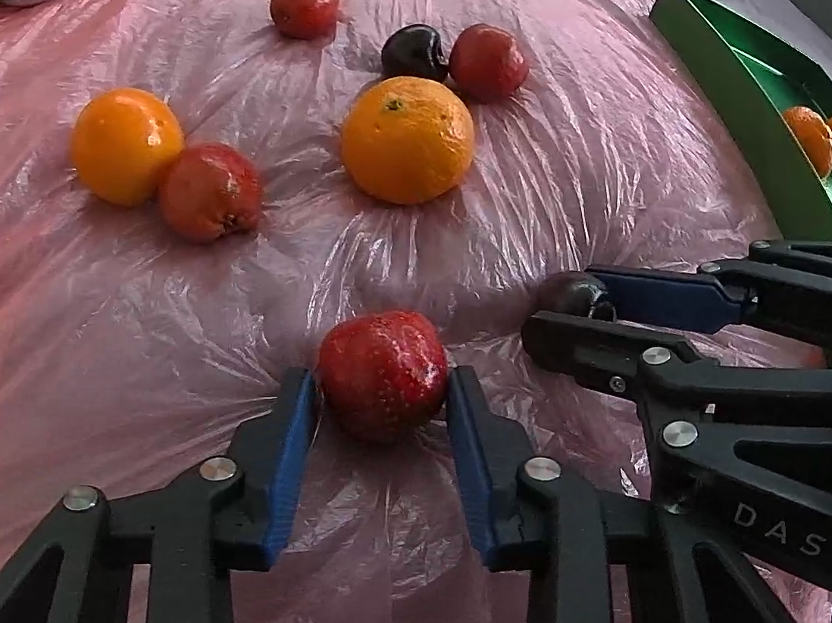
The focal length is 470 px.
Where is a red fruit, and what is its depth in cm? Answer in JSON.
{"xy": [383, 375], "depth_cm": 10.5}
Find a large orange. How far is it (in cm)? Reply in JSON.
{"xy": [408, 139], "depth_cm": 13.8}
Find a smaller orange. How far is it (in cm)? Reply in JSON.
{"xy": [126, 143], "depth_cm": 13.0}
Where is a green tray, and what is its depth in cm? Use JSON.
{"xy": [753, 82], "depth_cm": 17.5}
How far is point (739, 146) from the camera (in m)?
0.191
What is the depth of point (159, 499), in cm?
7.0
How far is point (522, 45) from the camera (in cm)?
19.7
